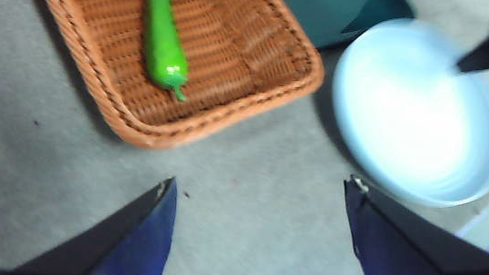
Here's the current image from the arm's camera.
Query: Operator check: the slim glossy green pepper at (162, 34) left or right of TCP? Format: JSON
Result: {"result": "left"}
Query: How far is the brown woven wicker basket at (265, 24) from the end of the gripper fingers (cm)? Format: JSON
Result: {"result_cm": 27.8}
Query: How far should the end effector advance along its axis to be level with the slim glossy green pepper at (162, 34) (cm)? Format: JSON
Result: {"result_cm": 22.7}
